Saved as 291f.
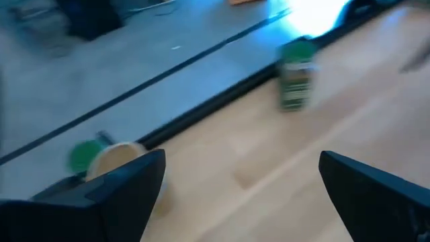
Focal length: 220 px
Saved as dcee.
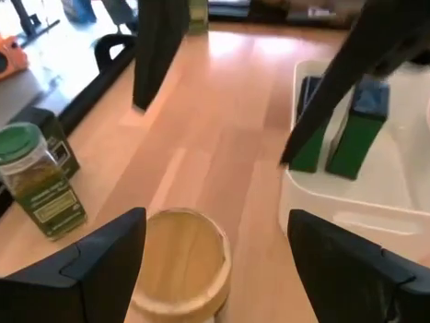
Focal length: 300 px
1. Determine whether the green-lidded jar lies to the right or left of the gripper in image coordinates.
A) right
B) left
B) left
